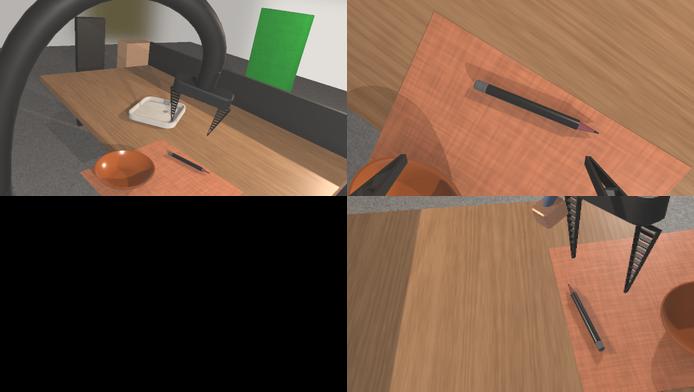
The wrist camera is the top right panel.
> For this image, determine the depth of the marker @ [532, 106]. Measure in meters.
0.243 meters or so.
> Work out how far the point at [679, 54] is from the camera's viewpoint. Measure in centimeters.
Around 22.2 centimeters.
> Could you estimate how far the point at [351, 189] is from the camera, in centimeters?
Close to 27.1 centimeters.
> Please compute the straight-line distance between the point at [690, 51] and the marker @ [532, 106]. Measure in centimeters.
My estimate is 16.7 centimeters.
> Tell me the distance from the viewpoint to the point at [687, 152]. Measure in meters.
The point at [687, 152] sits about 0.240 meters away.
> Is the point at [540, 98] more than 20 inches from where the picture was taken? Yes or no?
no
